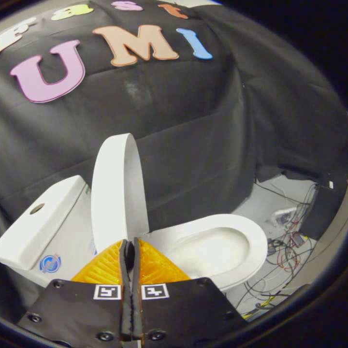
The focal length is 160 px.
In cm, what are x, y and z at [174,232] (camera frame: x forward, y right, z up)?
(50.7, 0.9, -22.5)

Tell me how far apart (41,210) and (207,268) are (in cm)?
57.3

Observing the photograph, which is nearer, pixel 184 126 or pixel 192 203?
pixel 184 126

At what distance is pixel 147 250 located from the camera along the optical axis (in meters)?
0.113

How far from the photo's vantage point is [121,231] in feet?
0.408

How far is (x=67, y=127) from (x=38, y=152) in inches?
6.52

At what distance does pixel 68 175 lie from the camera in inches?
20.66

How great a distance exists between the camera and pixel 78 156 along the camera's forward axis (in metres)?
0.532

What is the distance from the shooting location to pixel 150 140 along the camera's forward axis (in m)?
0.671

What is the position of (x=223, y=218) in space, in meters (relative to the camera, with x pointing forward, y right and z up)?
(0.507, 0.177, -0.167)

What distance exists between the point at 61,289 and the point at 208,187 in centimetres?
89.4

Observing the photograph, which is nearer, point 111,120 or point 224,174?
point 111,120

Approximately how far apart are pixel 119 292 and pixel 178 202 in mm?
790

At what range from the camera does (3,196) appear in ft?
1.194

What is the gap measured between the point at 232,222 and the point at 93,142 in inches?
23.82

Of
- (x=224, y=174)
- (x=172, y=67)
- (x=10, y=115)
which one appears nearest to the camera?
(x=10, y=115)

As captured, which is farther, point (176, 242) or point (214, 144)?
point (214, 144)

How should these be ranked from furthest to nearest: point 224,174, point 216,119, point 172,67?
point 224,174
point 216,119
point 172,67

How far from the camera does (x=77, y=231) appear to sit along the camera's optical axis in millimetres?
280

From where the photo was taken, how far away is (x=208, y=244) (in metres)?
0.520

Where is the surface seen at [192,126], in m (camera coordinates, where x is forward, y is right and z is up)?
(0.767, 0.103, 0.269)

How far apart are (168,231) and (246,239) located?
0.871 ft

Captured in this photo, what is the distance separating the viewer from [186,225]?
519 mm
